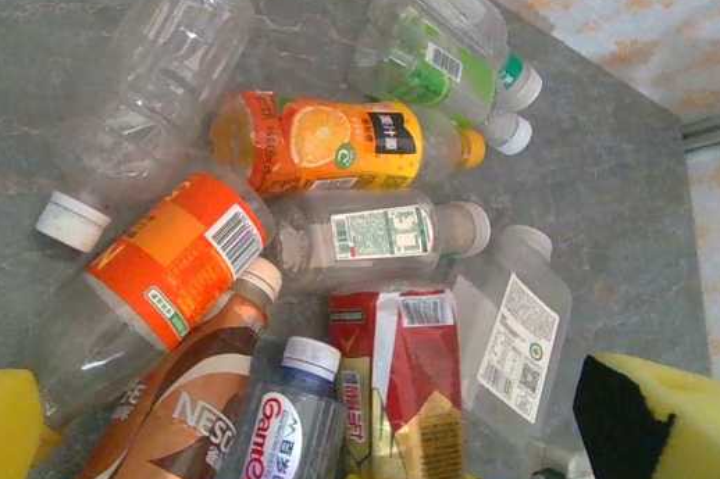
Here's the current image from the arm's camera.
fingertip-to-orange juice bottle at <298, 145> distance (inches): 8.8
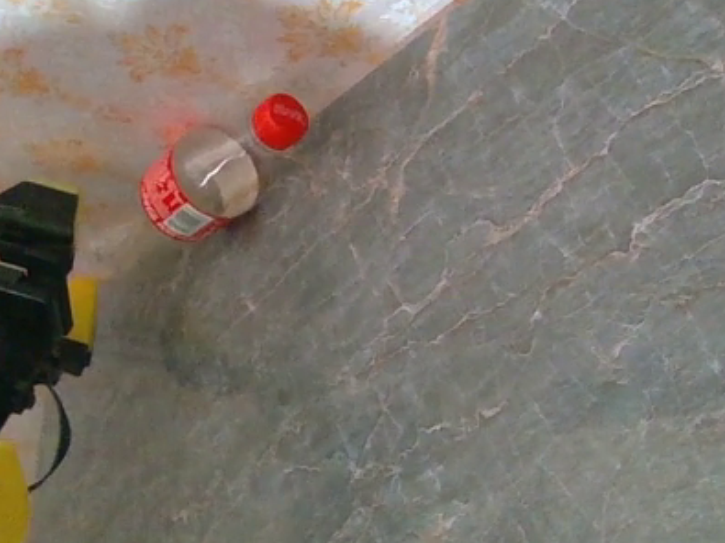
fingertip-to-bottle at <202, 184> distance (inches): 14.6
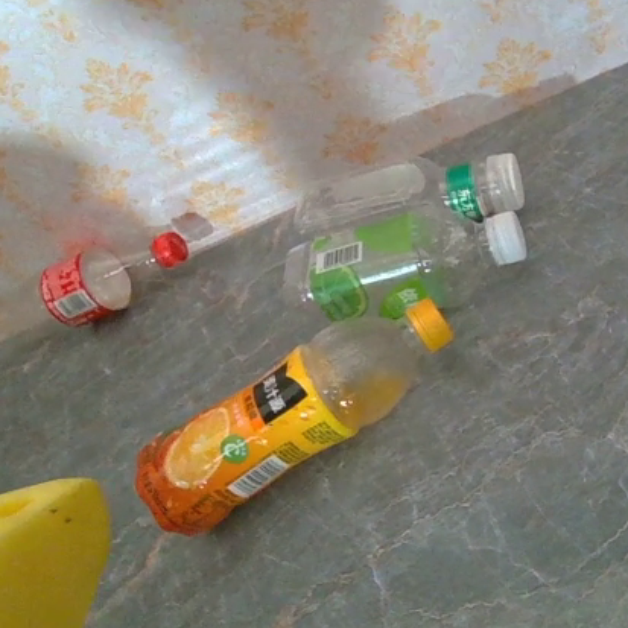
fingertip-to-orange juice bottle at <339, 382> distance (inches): 9.6
